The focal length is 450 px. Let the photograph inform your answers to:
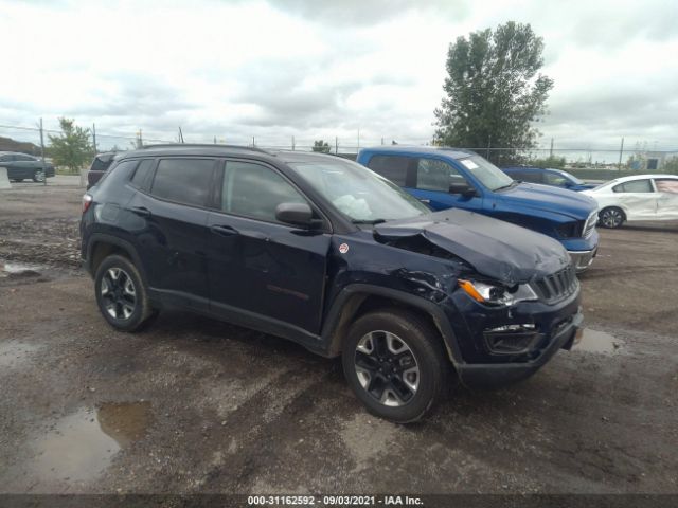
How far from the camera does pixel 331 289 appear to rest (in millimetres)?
3111

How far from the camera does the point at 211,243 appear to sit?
143 inches

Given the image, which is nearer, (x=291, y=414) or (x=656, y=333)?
(x=291, y=414)

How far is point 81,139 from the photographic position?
98.2ft

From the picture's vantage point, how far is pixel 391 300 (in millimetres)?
2998

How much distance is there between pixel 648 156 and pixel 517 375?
82.2ft

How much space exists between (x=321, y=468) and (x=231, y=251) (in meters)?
1.75

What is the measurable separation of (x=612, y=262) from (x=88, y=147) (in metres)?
32.2

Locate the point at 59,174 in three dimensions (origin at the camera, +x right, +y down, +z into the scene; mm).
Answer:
(-21160, -6063, 33844)

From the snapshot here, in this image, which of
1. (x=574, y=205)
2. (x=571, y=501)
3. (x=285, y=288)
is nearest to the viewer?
(x=571, y=501)

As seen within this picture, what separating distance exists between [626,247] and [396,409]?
8.62 meters

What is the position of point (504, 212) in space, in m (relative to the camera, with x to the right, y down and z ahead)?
(2.32, -0.59, 6.25)

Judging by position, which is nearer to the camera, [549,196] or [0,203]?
[549,196]

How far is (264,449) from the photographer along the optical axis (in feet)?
8.99

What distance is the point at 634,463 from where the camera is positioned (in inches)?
105

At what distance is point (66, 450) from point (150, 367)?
41.7 inches

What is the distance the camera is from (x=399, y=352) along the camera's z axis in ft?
9.59

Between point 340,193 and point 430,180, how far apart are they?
375 centimetres

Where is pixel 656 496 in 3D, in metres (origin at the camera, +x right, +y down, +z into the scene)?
(1.70, 1.31, 2.40)

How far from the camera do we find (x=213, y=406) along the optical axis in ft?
10.4

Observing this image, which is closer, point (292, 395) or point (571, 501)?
point (571, 501)

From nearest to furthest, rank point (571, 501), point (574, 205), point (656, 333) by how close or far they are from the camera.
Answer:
point (571, 501), point (656, 333), point (574, 205)

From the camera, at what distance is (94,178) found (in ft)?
45.7
